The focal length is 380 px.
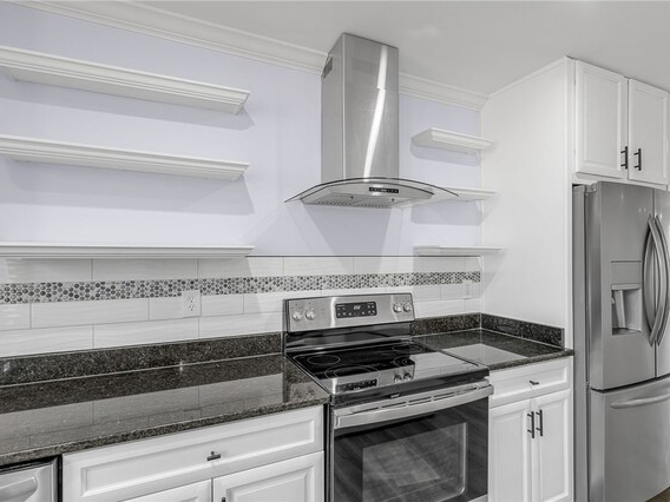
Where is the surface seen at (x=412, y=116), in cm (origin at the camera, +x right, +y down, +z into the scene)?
(48, -83, 235)

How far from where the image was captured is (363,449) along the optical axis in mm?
1399

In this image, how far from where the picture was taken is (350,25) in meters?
1.77

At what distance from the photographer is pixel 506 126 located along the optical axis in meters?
2.38

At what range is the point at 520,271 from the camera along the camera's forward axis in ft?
7.41

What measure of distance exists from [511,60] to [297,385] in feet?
6.54

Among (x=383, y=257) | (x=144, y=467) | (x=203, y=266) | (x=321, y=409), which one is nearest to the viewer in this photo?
(x=144, y=467)

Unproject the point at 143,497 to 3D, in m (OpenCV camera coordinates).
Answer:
(-0.57, 0.73, 1.15)

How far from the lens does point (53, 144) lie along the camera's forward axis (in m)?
1.36

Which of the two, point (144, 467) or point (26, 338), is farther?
point (26, 338)

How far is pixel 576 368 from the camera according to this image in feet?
6.50

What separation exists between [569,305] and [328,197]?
1.38 metres

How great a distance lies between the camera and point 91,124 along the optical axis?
166 centimetres

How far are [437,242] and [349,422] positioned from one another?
4.56 feet

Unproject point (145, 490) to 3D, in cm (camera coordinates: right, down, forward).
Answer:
(-56, 71, 116)

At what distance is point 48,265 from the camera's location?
156 centimetres

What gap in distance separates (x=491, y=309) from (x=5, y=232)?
8.27 feet

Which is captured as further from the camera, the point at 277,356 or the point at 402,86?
the point at 402,86

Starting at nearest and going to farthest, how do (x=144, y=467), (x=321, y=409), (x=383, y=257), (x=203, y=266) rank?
(x=144, y=467), (x=321, y=409), (x=203, y=266), (x=383, y=257)

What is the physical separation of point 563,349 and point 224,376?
1.69 meters

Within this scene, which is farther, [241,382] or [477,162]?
[477,162]

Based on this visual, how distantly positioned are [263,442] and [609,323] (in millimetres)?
1737

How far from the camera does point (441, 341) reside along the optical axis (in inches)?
86.3
